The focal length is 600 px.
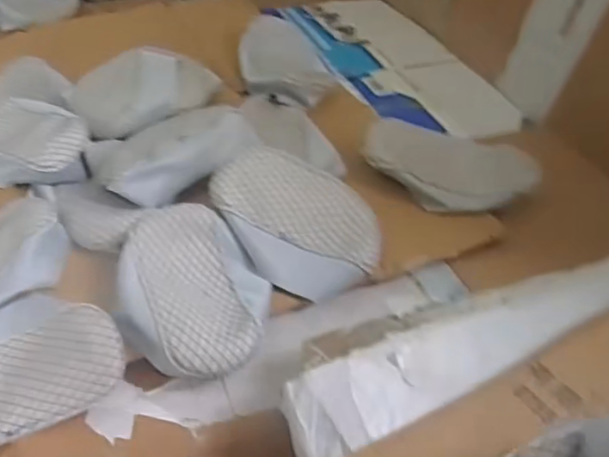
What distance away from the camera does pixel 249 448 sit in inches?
31.90

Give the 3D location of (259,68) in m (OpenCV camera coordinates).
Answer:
(-0.108, -0.366, 1.380)

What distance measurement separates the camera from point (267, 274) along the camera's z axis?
3.159 feet

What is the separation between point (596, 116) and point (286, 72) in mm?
598

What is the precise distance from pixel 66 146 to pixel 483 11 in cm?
96.7

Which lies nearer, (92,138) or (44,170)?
(44,170)

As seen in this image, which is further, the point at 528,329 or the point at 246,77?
the point at 246,77

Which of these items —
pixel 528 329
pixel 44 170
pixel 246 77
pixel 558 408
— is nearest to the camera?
pixel 558 408

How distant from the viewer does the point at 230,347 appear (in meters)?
0.840

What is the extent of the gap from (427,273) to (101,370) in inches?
21.82

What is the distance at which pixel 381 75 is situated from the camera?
4.918ft

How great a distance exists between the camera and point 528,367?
0.793 m

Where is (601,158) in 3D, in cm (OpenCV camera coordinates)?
(55.4, -13.6, 130.4)

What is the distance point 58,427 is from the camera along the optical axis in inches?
30.14

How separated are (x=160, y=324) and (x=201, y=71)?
642mm

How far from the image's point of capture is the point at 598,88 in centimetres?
128.1

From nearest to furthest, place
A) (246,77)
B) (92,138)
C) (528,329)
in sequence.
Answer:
(528,329), (92,138), (246,77)

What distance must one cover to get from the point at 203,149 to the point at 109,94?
298 mm

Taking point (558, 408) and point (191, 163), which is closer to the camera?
point (558, 408)

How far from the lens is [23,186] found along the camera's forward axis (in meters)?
1.059

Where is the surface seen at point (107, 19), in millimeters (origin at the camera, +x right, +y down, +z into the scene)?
(-505, -537, 1467)

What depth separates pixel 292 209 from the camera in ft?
3.290

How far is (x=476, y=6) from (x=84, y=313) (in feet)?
3.667
